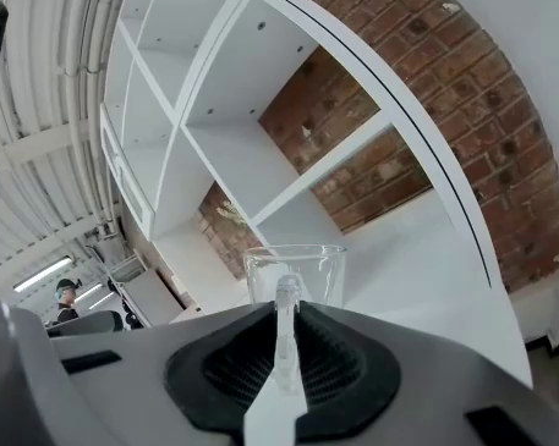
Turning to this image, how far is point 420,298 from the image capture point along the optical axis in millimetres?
230

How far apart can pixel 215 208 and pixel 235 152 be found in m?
0.615

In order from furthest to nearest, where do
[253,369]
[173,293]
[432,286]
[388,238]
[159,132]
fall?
1. [173,293]
2. [159,132]
3. [388,238]
4. [432,286]
5. [253,369]

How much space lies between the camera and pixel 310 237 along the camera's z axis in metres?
0.404

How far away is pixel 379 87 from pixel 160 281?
323.6cm

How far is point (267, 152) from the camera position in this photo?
447 millimetres

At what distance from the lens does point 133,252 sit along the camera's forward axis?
125.54 inches

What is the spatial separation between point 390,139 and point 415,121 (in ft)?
1.051

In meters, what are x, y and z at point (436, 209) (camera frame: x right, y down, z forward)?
(0.352, -0.026, 0.337)

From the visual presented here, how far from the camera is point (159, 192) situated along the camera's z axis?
517 mm

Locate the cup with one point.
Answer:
[295, 269]

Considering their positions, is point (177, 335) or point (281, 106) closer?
point (177, 335)

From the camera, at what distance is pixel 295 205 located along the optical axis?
419 mm

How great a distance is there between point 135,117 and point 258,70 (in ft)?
1.800

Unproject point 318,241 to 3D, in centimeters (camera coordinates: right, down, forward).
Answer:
(9.0, 4.3, 41.8)

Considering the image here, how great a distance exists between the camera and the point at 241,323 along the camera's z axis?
0.266 feet

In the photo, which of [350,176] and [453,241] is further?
[350,176]

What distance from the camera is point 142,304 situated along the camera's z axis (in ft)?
7.267
